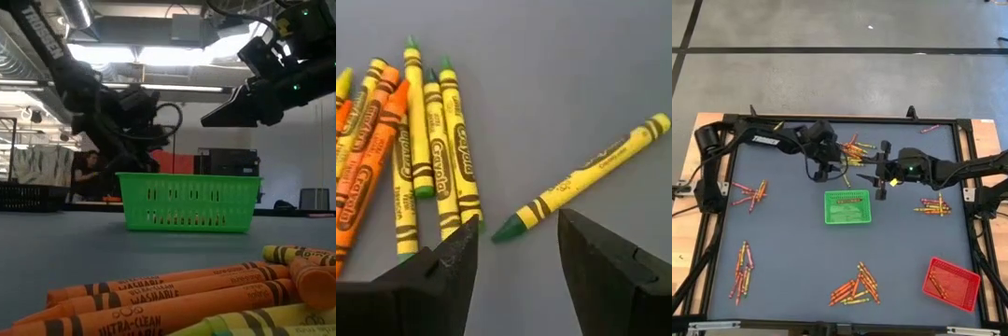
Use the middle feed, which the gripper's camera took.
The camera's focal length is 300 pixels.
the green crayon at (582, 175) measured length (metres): 0.094
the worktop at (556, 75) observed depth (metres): 0.151
